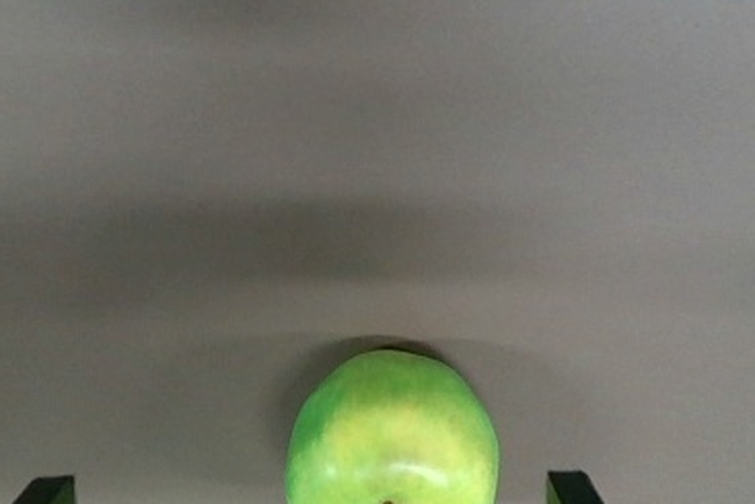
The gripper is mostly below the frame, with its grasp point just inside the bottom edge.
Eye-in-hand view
Operator: Please report the left/right offset of the apple at (x=393, y=441) from the gripper. Give it in cm.
Robot: right: 2.2 cm
Operator: What's the range from the camera to the apple at (x=393, y=441)? Give it in cm.
Robot: 27.3 cm
